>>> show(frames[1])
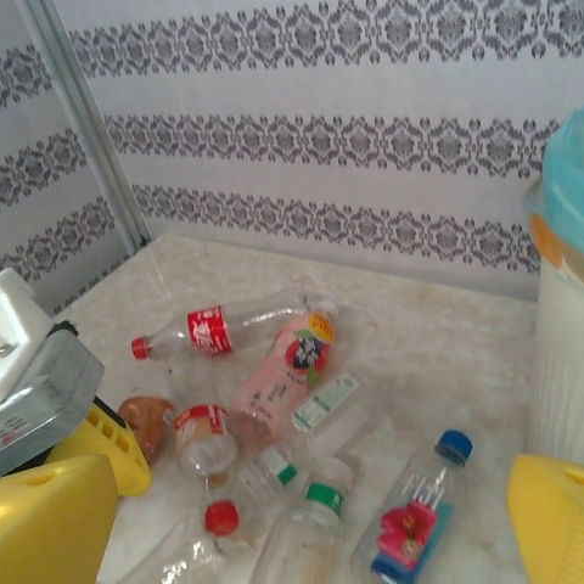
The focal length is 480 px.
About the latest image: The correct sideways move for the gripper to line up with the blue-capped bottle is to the right.
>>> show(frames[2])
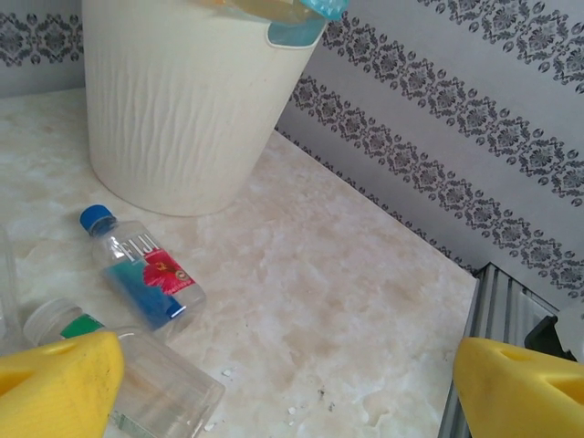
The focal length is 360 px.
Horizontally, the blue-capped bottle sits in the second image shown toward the left.
